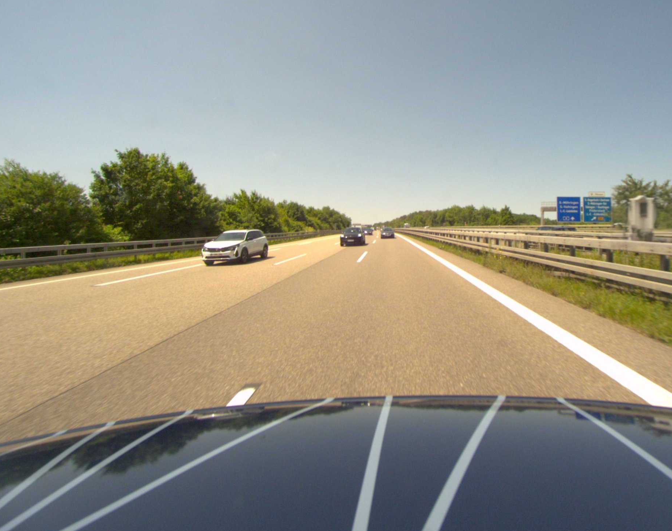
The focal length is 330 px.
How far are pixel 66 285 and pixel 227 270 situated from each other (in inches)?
197

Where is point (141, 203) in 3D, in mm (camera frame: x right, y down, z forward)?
(-12657, -4334, 24439)

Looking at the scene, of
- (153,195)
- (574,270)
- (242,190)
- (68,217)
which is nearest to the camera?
(574,270)

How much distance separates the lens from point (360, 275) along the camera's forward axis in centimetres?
1169

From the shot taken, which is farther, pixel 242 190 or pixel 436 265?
pixel 242 190

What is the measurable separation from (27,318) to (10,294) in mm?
4982

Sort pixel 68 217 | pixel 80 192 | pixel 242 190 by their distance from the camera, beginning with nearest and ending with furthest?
pixel 68 217
pixel 80 192
pixel 242 190

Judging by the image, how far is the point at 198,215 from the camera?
2903 centimetres

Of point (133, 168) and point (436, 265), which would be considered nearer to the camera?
point (436, 265)

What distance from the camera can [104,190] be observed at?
23.5 m

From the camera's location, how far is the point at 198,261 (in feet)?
66.8

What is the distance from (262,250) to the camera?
19.0 m

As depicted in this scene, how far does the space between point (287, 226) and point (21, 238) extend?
4358 cm

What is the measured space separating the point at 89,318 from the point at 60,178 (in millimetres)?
15225

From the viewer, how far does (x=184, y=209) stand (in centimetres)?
2906

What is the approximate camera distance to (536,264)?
8260 millimetres

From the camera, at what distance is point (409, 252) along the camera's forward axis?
19575 millimetres

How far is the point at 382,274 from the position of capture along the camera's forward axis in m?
11.5

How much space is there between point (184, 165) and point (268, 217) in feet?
52.6

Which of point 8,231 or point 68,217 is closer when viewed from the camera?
point 8,231

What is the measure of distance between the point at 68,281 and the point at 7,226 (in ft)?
15.1

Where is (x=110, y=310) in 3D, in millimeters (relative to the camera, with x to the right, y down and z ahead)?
(-4932, 928, 8596)

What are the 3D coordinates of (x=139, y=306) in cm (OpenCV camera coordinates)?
(-445, 89, 882)
